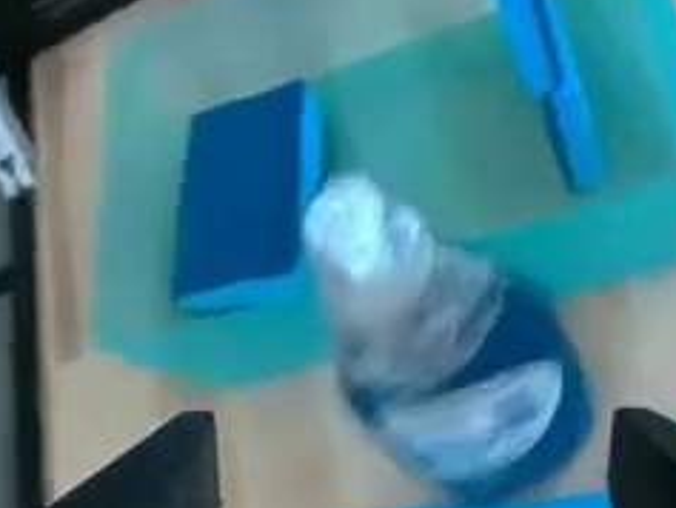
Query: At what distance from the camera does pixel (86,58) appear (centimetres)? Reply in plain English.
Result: That's 58.9 centimeters.
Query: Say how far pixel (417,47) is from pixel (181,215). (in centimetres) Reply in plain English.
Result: Somewhere around 14.6 centimeters.
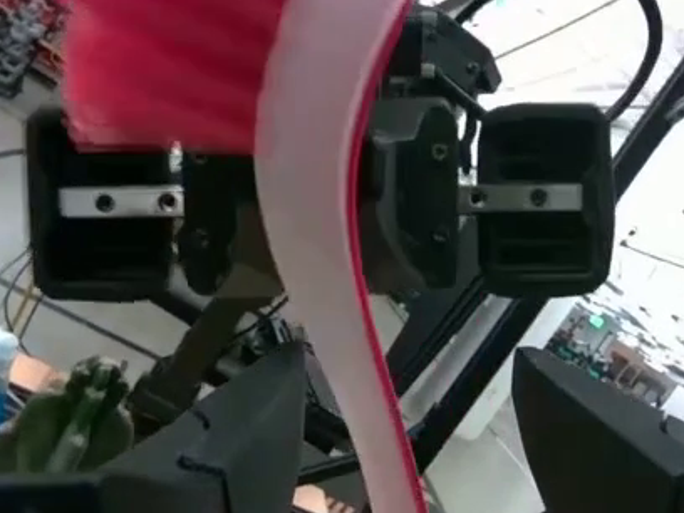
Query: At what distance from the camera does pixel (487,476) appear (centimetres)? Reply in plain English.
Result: That's 388.5 centimeters.
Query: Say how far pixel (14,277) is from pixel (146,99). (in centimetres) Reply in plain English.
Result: Somewhere around 298.0 centimeters.
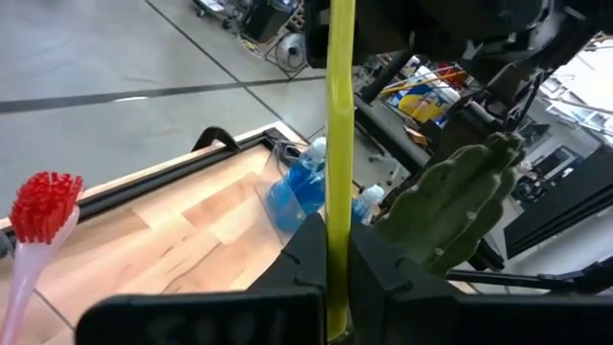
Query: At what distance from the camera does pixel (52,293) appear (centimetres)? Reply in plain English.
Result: That's 30.6 centimeters.
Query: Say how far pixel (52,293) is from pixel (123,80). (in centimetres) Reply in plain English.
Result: Somewhere around 209.4 centimeters.
